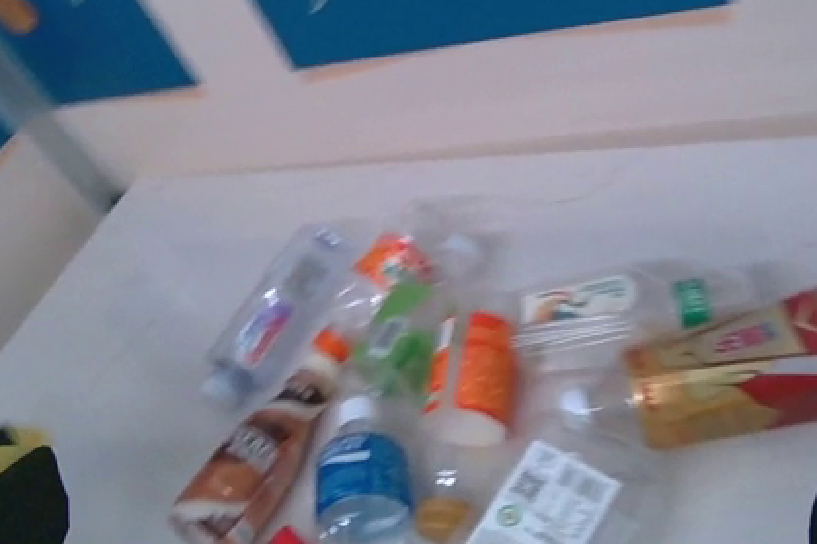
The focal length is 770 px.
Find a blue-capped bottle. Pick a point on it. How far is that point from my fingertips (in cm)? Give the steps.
Where the fingertips would meet: pixel (438, 486), depth ≈ 9.4 cm
Blue-capped bottle: pixel (363, 486), depth ≈ 47.6 cm
Forward = object depth - fingertip depth = 47.6 - 9.4 = 38.2 cm
Right of the fingertips ≈ -4.1 cm
Down from the fingertips ≈ 13.7 cm
Straight-line distance = sqrt(forward^2 + right^2 + down^2) = sqrt(38.2^2 + (-4.1)^2 + 13.7^2) = 40.8 cm
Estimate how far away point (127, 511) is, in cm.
61.3
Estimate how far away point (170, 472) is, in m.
0.626
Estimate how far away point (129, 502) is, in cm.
62.1
